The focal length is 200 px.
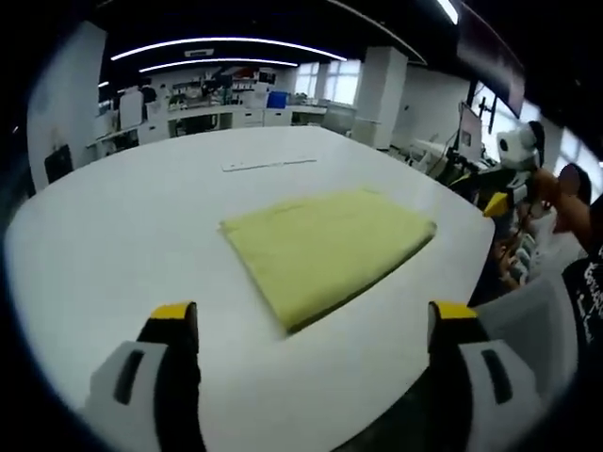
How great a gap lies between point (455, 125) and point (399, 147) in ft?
5.820

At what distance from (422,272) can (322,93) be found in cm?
690.7

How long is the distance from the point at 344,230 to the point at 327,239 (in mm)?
43

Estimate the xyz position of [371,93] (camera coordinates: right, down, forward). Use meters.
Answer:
(1.442, -2.995, 3.806)

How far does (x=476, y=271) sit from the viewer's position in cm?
28.8

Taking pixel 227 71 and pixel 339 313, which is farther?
pixel 227 71

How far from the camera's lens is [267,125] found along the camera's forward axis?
2.322 metres

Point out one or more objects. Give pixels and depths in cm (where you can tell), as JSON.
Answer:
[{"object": "garment", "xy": [325, 247], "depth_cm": 30.4}, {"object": "white table", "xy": [122, 235]}]

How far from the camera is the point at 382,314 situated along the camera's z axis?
0.216 metres

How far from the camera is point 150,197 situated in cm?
34.9

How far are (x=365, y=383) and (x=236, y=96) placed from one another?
6.522m

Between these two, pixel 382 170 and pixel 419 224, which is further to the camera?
pixel 382 170

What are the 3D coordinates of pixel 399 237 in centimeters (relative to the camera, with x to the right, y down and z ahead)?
(16.8, 3.1, 34.5)

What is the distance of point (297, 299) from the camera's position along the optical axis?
0.721ft

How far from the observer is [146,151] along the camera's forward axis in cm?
61.9

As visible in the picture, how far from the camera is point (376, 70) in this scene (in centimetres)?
345.4

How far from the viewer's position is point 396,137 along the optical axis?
15.655 ft

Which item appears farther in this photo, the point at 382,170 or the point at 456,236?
the point at 382,170
